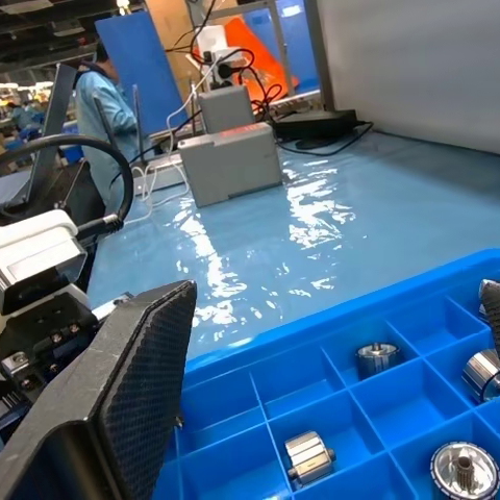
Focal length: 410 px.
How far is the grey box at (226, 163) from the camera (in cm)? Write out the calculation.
Physical size ~ 17.2 cm
Opposite edges: (187, 175), (276, 150)
Size in pixels = sqrt((276 - 187)**2 + (175 - 150)**2) = 92 px
Depth = focal length * physical size / size in pixels = 410 * 17.2 / 92 = 76.7 cm
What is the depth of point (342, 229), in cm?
56.5
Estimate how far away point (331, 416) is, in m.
0.253
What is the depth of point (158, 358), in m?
0.077
